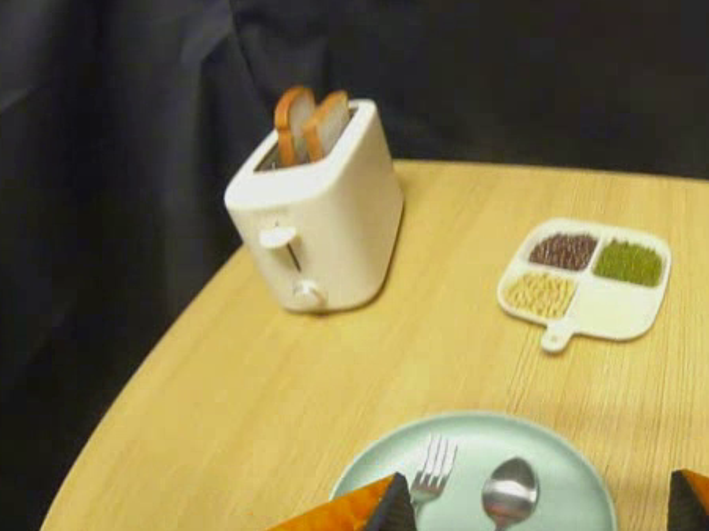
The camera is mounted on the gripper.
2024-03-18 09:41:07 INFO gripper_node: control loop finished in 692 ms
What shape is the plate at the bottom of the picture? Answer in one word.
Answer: Round
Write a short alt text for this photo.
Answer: A wooden table with a white toaster holding bread, a divided tray of grains or beans, and a plate with cutlery.
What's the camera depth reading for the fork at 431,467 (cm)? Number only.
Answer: 35.6
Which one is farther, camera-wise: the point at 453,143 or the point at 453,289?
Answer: point at 453,143
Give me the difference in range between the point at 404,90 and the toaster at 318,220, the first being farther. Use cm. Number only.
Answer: 33.2
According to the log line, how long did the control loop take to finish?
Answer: 692 ms
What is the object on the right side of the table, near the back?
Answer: It is a white divided tray with small grains or beans in three of its four sections.
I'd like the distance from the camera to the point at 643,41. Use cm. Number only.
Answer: 52.4
